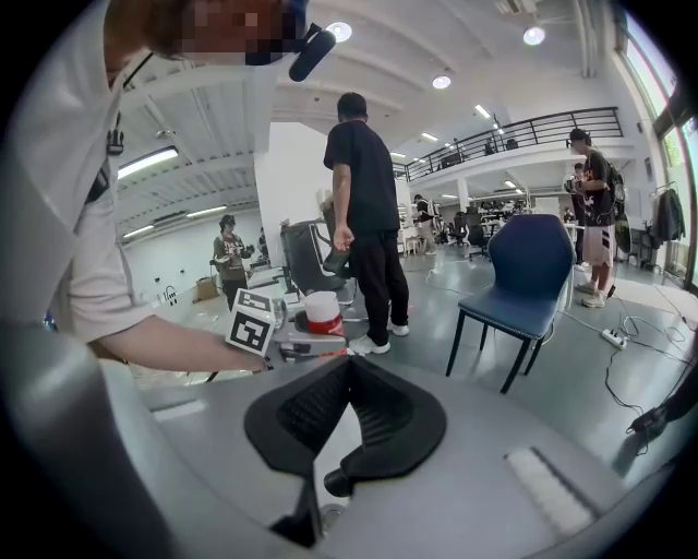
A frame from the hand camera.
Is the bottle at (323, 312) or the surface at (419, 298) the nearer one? the bottle at (323, 312)
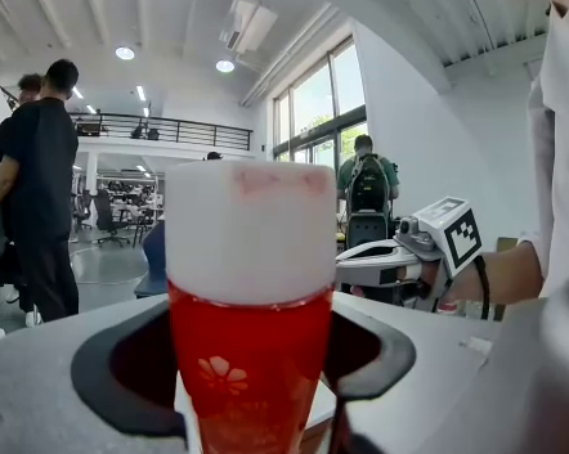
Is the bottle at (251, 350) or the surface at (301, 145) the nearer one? the bottle at (251, 350)
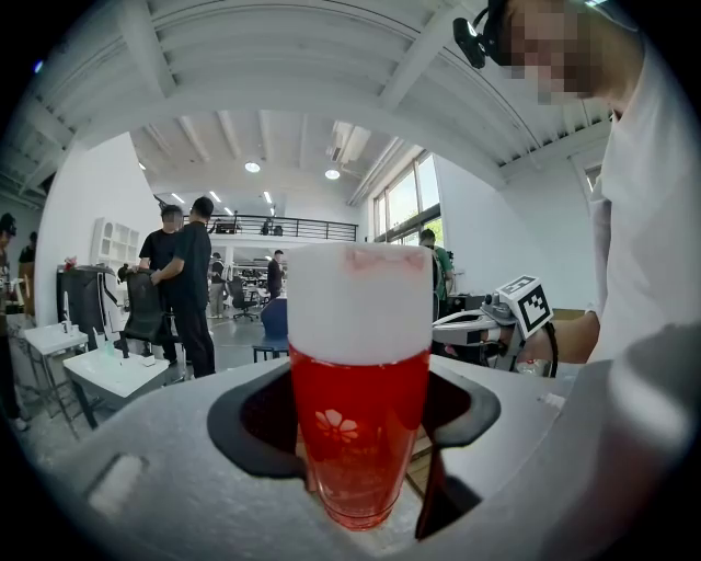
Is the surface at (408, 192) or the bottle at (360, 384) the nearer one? the bottle at (360, 384)
